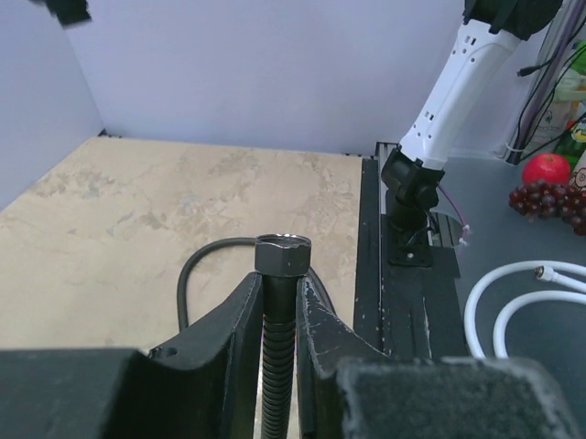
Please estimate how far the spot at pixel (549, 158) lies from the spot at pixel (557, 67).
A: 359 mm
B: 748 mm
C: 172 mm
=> C
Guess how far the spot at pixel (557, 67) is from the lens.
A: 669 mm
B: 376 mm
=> A
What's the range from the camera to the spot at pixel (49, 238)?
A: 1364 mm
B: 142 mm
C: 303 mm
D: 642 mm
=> D
